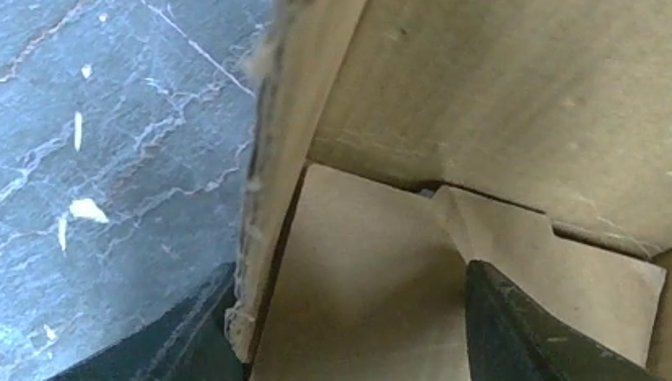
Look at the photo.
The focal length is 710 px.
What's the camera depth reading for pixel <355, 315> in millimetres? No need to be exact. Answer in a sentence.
Relative to the camera, pixel <355, 315> sits at a depth of 142 millimetres.
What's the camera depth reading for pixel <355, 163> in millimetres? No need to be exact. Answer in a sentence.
The camera's distance to pixel <355, 163> comes out to 141 millimetres.
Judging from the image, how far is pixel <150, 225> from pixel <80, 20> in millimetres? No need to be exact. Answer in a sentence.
The distance from pixel <150, 225> to pixel <80, 20> is 48 millimetres.
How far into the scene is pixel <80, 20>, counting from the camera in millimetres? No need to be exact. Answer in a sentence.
The camera is separated from pixel <80, 20> by 156 millimetres.
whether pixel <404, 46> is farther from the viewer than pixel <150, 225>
No.
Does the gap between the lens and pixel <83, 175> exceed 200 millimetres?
No.
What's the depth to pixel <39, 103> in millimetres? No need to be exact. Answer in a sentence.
The camera sees pixel <39, 103> at a depth of 153 millimetres.
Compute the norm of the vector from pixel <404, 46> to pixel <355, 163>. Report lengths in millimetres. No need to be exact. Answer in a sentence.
Pixel <404, 46> and pixel <355, 163> are 40 millimetres apart.
